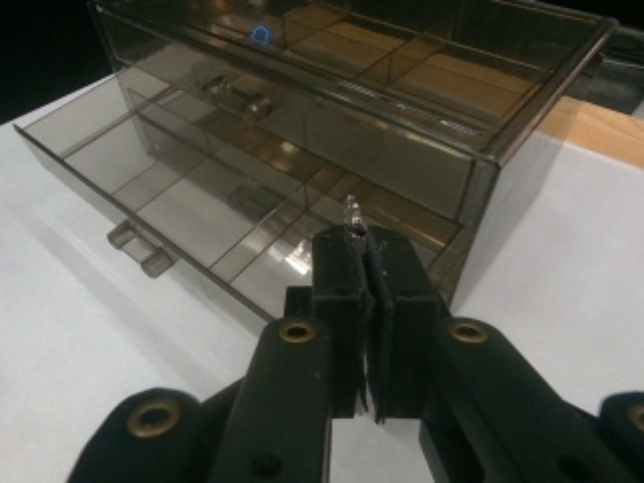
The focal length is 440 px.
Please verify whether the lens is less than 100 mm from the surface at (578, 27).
no
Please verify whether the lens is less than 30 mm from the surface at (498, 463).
no
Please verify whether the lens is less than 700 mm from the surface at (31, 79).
yes
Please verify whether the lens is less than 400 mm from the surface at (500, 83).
yes
